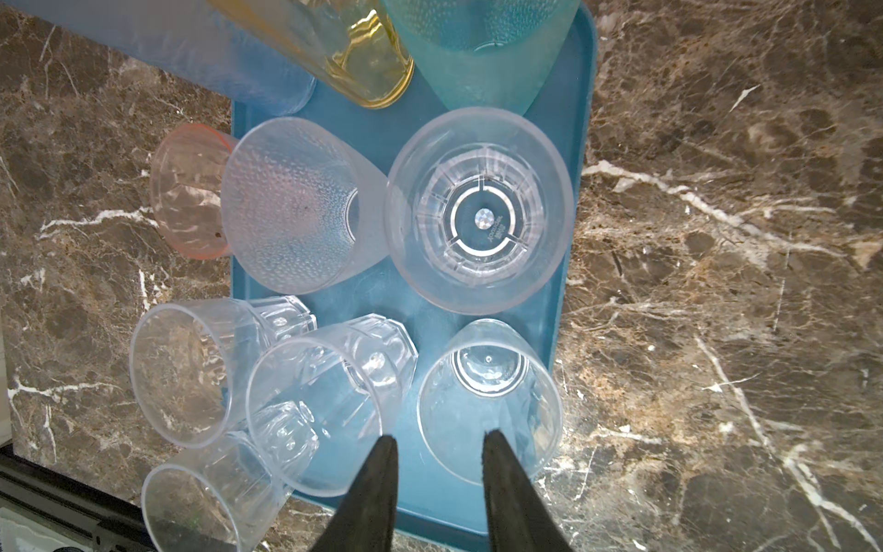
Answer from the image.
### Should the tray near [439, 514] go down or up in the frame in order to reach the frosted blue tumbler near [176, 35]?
up

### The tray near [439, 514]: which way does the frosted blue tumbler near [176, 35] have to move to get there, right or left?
right

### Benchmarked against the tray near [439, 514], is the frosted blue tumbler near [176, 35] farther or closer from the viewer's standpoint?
closer

